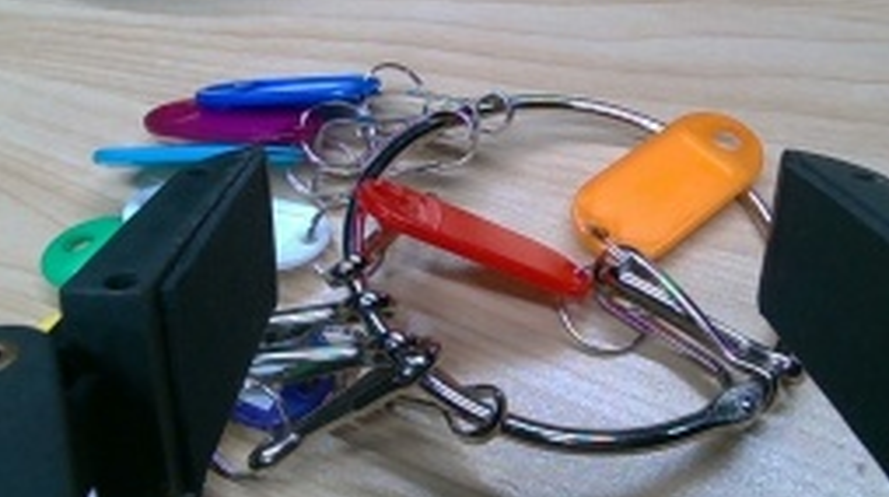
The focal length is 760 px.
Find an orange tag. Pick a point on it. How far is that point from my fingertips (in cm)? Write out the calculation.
Where the fingertips would meet: pixel (517, 215), depth ≈ 11.2 cm
Orange tag: pixel (684, 176), depth ≈ 15.8 cm
Forward = object depth − fingertip depth = 15.8 − 11.2 = 4.6 cm
Right of the fingertips ≈ 3.8 cm
Down from the fingertips ≈ -0.5 cm
Straight-line distance = √(forward² + right² + down²) = √(4.6² + 3.8² + (-0.5)²) = 6.0 cm
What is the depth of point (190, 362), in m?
0.072
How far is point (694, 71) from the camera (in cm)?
19.3
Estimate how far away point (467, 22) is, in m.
0.214
